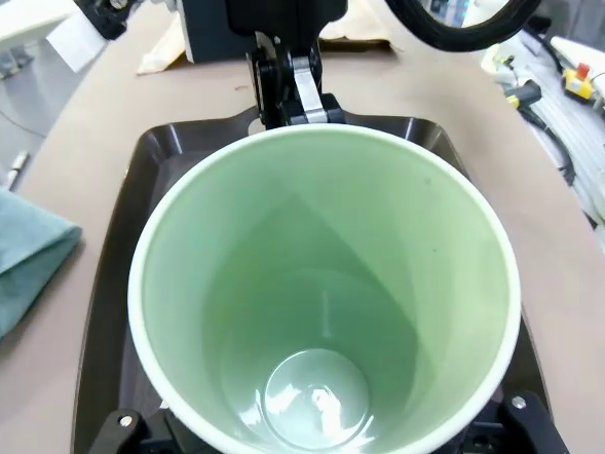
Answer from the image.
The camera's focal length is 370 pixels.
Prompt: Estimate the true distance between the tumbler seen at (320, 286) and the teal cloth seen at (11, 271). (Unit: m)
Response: 0.245 m

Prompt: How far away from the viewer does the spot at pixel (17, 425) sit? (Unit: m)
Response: 0.178 m

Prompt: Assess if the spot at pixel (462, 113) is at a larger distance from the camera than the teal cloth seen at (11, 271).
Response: yep

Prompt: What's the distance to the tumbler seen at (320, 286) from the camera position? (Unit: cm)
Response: 15.9 cm

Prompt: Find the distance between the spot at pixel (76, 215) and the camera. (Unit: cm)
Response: 29.4 cm

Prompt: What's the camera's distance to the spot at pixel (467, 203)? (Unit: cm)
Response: 9.6 cm

